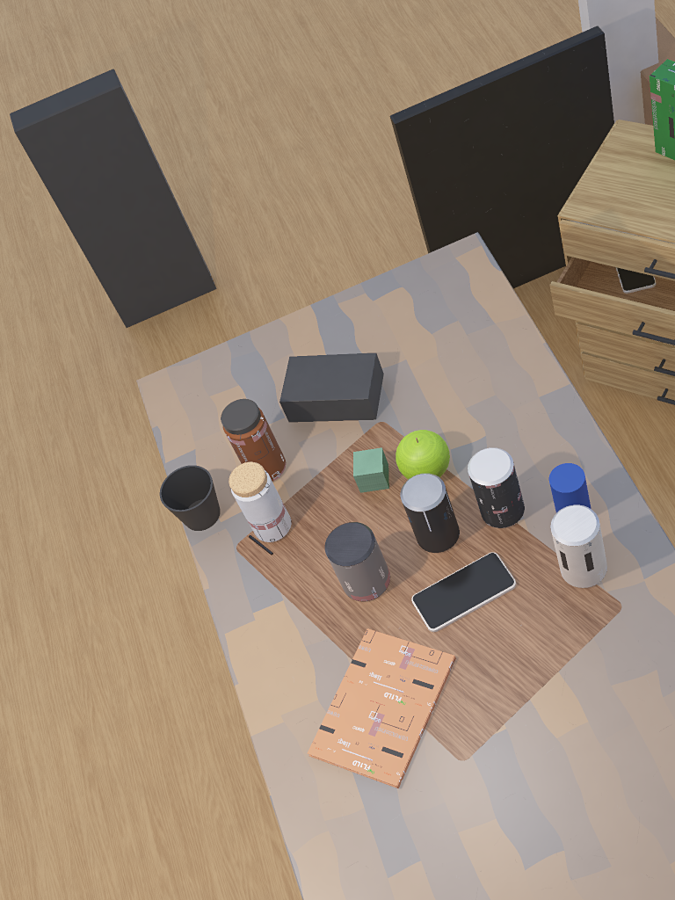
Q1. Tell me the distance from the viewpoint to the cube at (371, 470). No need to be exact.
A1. About 7 feet.

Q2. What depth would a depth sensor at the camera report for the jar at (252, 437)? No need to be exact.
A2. About 7 feet.

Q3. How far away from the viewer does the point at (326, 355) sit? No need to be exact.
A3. About 7 feet.

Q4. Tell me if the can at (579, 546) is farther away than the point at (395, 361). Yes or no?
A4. No.

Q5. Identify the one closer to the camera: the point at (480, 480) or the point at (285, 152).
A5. The point at (480, 480).

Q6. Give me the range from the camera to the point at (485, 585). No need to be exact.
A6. About 6 feet.

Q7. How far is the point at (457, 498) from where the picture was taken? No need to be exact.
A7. About 7 feet.

